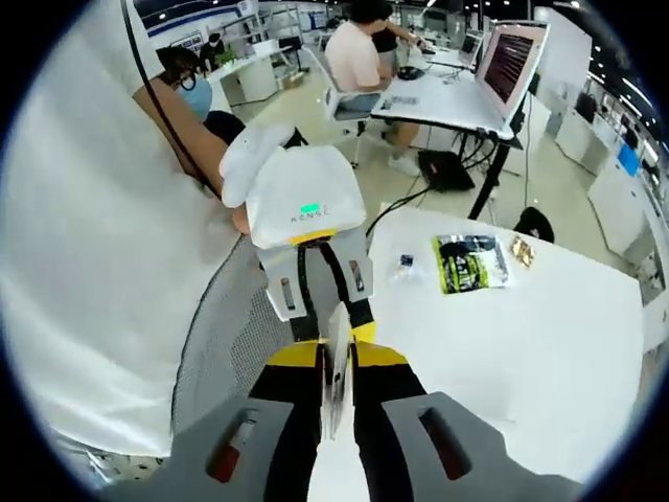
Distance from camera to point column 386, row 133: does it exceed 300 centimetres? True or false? false
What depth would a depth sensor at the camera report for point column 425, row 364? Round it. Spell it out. twenty-seven centimetres
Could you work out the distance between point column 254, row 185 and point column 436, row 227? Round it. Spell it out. thirty-seven centimetres
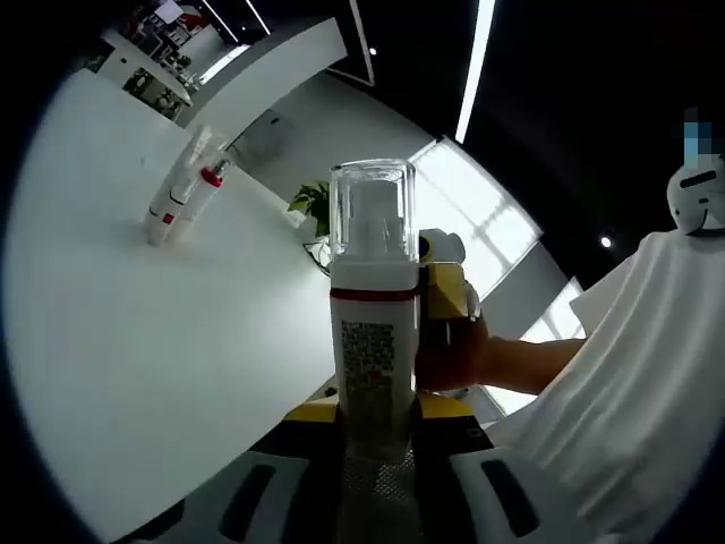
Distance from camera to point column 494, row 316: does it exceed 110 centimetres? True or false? true
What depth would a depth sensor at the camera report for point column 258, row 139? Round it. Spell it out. two hundred sixty-four centimetres
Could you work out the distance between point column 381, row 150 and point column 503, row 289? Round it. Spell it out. two hundred twenty-one centimetres
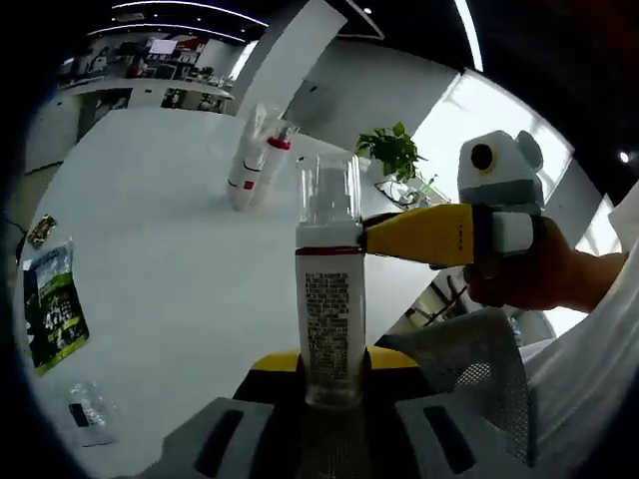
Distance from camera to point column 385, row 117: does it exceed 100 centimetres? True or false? true
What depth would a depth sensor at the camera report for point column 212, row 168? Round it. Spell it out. thirty-nine centimetres
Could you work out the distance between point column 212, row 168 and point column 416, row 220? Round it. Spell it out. forty-seven centimetres
